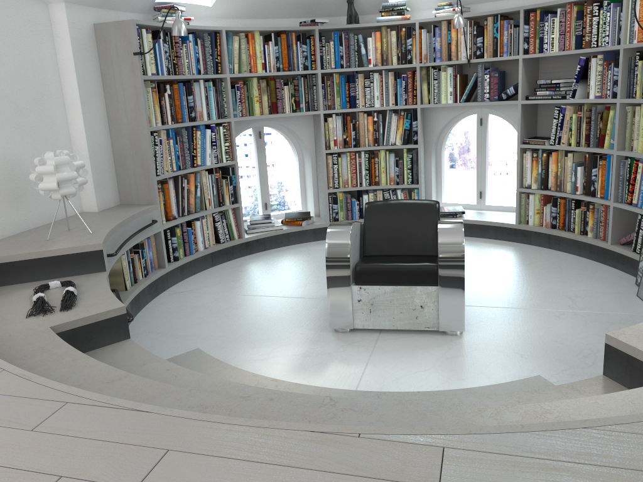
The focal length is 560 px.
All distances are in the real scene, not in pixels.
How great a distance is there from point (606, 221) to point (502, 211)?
1.32 metres

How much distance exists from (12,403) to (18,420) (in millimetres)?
111

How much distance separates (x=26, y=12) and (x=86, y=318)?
7.50 ft

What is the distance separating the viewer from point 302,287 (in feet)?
14.2

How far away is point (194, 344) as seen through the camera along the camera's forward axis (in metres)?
3.43

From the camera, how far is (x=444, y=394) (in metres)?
2.40

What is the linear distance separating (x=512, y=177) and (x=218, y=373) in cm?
2768

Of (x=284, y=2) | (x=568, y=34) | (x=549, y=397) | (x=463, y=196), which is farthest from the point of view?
(x=463, y=196)

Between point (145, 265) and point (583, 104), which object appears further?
point (583, 104)

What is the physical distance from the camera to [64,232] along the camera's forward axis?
3.56 metres

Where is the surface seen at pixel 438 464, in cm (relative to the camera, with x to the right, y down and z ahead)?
(25, 51, 118)

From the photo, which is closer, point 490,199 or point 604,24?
point 604,24

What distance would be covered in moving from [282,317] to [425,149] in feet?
9.03

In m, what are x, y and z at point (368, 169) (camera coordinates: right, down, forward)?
(0.47, -0.54, 5.54)

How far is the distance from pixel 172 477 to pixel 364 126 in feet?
15.1

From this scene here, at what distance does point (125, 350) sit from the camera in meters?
2.62

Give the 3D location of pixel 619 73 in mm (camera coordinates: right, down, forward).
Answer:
(2158, -1096, 4032)

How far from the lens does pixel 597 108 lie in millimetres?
4339

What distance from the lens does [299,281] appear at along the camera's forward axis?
446cm

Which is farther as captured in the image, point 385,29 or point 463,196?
point 463,196

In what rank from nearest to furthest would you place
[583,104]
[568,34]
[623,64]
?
[623,64]
[568,34]
[583,104]

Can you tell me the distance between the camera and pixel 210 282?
4.56 m

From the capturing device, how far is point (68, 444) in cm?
134
